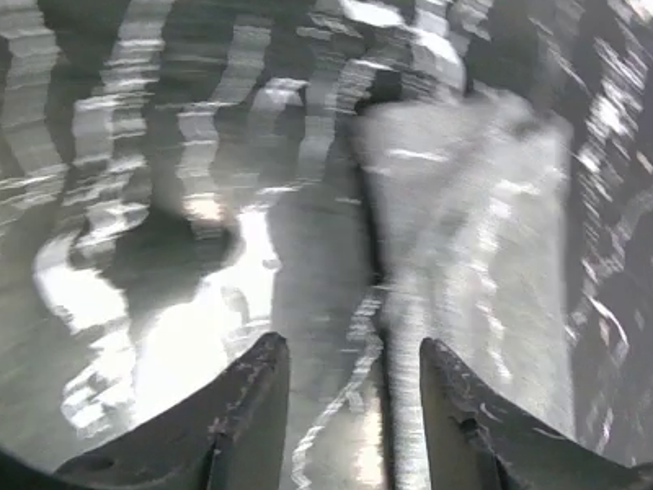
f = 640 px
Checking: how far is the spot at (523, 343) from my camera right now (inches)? 11.0
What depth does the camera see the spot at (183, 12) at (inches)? 9.0
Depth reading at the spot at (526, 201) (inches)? 10.8
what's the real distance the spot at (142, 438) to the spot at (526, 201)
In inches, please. 8.8
